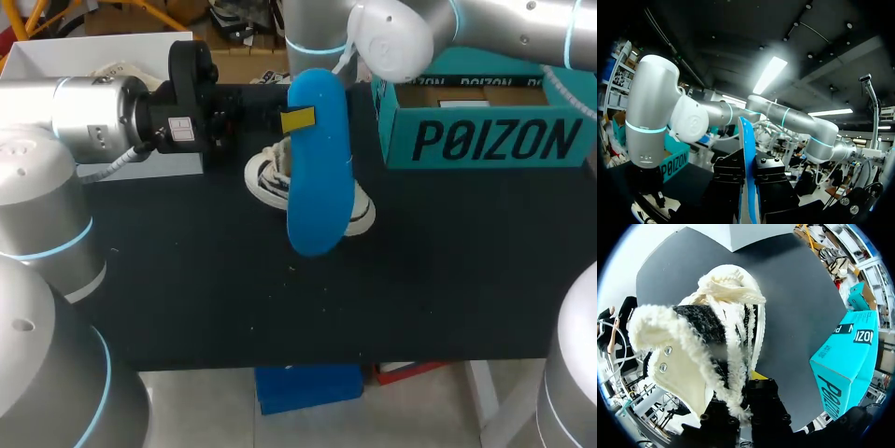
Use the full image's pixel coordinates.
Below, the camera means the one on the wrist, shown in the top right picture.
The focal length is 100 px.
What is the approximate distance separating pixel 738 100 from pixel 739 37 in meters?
3.29

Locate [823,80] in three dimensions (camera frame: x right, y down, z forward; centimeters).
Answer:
(210.8, -96.3, 206.4)

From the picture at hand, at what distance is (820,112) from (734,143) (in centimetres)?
329.9

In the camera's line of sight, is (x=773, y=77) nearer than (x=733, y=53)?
Yes

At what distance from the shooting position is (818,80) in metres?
2.18

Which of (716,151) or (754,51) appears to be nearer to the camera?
(716,151)

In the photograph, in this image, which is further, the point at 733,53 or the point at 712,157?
the point at 733,53

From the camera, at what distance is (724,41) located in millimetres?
1991

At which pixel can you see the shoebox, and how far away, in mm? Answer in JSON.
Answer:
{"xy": [674, 160], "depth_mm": 422}

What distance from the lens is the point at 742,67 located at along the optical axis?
2.97 m

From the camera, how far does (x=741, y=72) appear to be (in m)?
3.28

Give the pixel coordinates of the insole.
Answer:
[746,135]

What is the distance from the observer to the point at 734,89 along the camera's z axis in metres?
4.72

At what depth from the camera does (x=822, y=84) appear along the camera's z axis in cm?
223.8

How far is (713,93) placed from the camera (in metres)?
4.77

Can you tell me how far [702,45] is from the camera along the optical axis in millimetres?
2216

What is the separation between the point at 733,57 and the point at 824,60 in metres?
2.44

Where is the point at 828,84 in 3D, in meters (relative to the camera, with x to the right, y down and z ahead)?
(2.331, -0.883, 2.048)

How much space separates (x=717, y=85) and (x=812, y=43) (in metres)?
4.44
